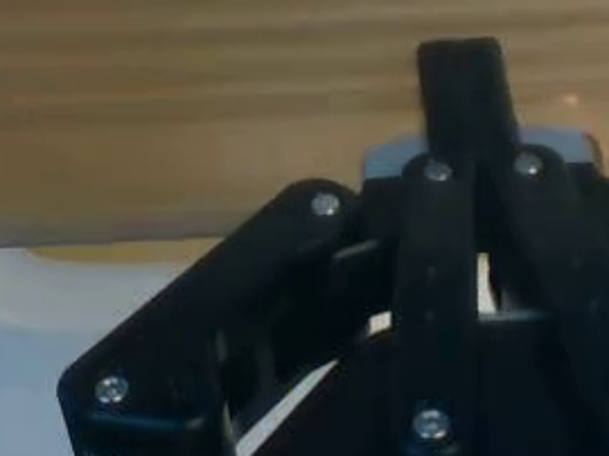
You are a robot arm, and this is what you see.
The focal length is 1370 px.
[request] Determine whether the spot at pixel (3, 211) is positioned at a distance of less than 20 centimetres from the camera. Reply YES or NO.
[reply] NO
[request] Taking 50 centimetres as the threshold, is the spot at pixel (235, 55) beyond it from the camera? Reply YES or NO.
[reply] NO
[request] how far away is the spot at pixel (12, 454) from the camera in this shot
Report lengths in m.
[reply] about 0.55 metres
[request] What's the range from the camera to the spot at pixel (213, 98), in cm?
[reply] about 26 centimetres
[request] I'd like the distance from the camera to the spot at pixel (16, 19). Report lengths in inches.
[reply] about 10 inches
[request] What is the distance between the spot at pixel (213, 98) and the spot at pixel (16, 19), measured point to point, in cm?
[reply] about 4 centimetres
